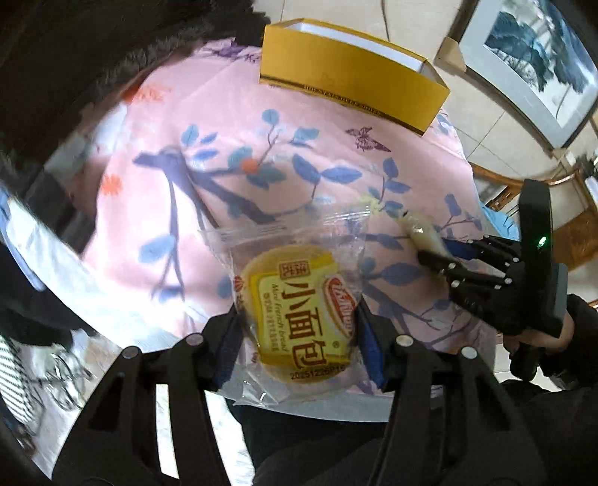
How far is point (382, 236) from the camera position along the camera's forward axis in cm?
24.8

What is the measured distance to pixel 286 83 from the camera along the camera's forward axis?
0.35m

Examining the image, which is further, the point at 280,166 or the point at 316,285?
the point at 280,166

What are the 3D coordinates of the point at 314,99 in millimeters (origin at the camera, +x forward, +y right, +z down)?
(357, 27, -248)

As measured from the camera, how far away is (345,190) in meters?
0.27

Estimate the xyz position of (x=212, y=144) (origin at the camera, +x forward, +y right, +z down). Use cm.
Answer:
(27.0, -11.4, -12.3)

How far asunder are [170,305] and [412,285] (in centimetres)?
24.6

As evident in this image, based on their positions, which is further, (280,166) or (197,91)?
(197,91)

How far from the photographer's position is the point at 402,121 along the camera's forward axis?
1.148ft

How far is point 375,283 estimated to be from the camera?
22.1 cm

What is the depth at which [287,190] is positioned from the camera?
255 millimetres

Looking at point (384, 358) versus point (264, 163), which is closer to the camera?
point (384, 358)

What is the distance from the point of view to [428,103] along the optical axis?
29.5 centimetres

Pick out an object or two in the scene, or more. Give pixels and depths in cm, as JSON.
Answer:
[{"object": "pink cloth", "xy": [224, 131], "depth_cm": 28.6}, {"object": "yellow bread packet", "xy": [299, 318], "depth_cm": 9.3}]

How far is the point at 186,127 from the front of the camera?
281 millimetres

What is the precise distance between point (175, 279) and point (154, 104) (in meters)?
0.32

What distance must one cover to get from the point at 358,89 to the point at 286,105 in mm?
129

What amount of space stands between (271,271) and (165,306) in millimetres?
136
